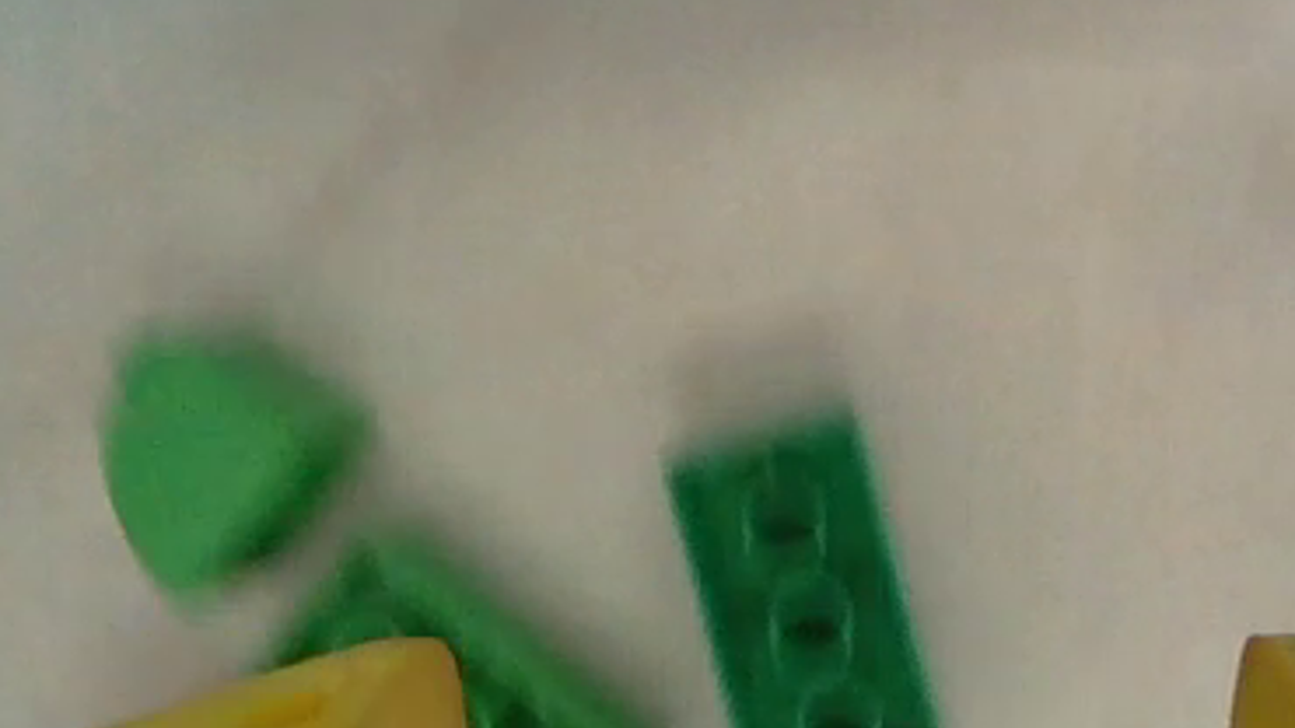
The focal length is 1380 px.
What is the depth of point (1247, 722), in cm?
9.0
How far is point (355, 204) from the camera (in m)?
0.242
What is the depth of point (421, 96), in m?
0.243
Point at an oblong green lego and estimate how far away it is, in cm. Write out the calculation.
Pixel: (810, 635)
Edges: (716, 660), (909, 610)
Span in pixels = sqrt((909 - 716)^2 + (660 - 610)^2) = 199 px
True span: about 3.1 cm
Distance = focal length * true span / span in pixels = 1380 * 3.1 / 199 = 21.5 cm
